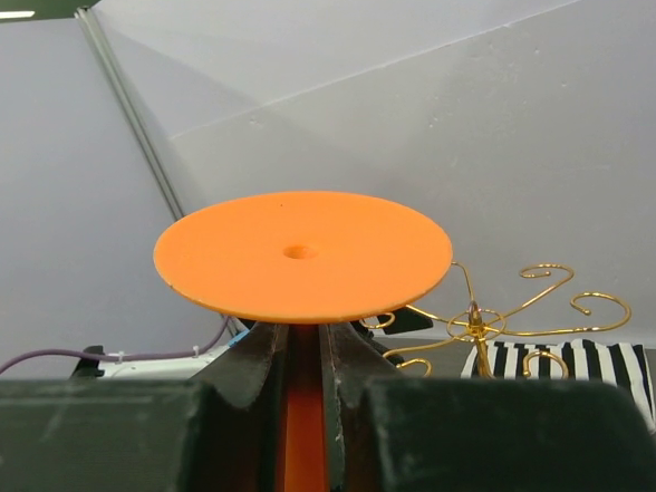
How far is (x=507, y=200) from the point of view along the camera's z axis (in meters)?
0.793

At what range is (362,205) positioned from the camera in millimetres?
138

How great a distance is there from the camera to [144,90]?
3.546ft

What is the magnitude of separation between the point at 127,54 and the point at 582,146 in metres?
1.007

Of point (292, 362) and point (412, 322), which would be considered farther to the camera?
point (412, 322)

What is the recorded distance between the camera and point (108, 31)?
1.049 metres

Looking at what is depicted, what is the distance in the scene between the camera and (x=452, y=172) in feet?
2.676

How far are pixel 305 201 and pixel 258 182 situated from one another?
0.930 metres

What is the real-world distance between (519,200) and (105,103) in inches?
38.48

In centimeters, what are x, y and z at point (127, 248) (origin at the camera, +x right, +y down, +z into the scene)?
(-50.9, 0.6, 109.1)

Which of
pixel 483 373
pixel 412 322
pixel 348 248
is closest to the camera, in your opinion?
pixel 348 248

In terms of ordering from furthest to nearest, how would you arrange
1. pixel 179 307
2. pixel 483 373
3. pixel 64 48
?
pixel 179 307
pixel 64 48
pixel 483 373

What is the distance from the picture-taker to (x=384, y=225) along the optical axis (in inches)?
4.83

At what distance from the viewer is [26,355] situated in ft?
2.849

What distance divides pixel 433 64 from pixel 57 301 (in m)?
0.910

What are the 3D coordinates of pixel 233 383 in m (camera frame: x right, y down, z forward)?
(-0.017, 0.024, 0.076)

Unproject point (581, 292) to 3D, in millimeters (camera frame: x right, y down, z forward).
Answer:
(460, 85, 805)

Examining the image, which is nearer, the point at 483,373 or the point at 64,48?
the point at 483,373

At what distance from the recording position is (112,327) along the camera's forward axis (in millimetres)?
1040

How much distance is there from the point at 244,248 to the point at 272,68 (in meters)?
0.867

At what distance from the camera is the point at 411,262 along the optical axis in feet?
0.338

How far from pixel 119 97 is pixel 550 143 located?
3.236 feet

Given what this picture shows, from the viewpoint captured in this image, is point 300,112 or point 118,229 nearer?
point 300,112
